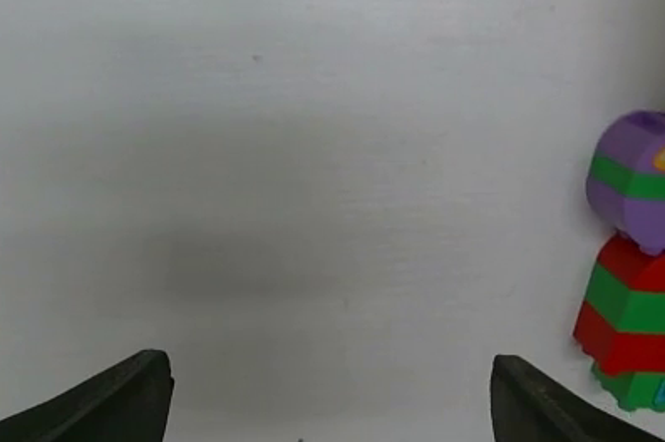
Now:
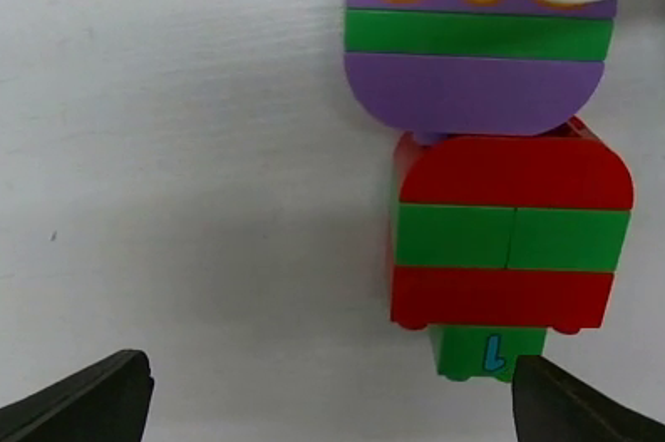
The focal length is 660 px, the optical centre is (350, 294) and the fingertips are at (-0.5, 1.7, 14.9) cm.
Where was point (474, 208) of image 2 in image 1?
out of view
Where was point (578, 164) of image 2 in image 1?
out of view
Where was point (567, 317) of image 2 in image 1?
out of view
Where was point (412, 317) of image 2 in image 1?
[617, 366]
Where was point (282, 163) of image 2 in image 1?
[526, 255]
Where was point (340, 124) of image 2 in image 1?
[569, 230]
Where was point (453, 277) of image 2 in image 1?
[649, 339]
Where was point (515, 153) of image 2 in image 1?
out of view
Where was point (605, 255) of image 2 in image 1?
out of view
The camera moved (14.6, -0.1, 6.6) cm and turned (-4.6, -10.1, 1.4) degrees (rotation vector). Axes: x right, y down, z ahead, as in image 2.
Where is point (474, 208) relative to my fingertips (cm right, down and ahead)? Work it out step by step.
Same point in image 1: out of view, so can't triangulate
Depth: about 17.7 cm
Right of the camera = (x - centre x) * depth / focal length = (474 - 350) * 17.7 / 660 = 3.3 cm
Down from the camera = (y - centre y) * depth / focal length = (208 - 294) * 17.7 / 660 = -2.3 cm
Offset = (right, down, depth) - fingertips = (3.3, -2.3, 17.7) - (-0.5, 1.7, 14.9) = (3.8, -4.0, 2.8) cm
Would closing now pinch that exact spot? no
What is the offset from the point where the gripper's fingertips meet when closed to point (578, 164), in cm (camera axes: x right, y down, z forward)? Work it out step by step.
Same point in image 1: out of view, so can't triangulate
Depth: about 17.1 cm
Right of the camera = (x - centre x) * depth / focal length = (578 - 350) * 17.1 / 660 = 5.9 cm
Down from the camera = (y - centre y) * depth / focal length = (164 - 294) * 17.1 / 660 = -3.4 cm
Offset = (right, down, depth) - fingertips = (5.9, -3.4, 17.1) - (-0.5, 1.7, 14.9) = (6.4, -5.1, 2.2) cm
Would closing now pinch that exact spot? no
